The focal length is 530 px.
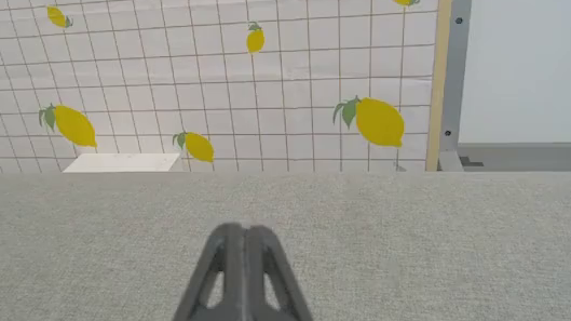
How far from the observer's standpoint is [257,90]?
951mm

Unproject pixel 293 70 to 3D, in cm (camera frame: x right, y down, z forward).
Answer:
(1.1, -15.3, 92.7)

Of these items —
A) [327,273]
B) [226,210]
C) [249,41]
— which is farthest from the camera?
[249,41]

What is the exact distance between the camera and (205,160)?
98.4cm

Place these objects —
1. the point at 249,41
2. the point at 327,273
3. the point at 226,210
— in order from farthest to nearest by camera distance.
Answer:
the point at 249,41
the point at 226,210
the point at 327,273

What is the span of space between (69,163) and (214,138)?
1.044 feet

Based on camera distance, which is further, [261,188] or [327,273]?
[261,188]

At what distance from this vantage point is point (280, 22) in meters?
0.892

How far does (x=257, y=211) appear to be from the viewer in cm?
39.6

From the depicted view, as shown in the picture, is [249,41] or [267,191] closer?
[267,191]

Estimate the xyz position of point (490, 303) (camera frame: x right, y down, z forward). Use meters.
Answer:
(0.109, 0.077, 0.296)

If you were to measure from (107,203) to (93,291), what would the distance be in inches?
4.80

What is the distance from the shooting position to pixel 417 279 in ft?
1.031

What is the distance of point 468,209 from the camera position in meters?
0.389

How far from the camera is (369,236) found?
1.176 feet

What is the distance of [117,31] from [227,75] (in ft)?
0.696

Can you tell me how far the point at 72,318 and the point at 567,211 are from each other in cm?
33.1

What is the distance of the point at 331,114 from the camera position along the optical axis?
95.3 centimetres

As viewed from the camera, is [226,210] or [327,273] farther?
[226,210]

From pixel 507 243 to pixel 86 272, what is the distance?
26.8 cm

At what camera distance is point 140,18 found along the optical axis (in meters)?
0.920

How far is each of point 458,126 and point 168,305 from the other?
92.9 centimetres

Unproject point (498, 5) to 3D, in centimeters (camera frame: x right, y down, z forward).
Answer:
(37.8, -27.6, 101.5)
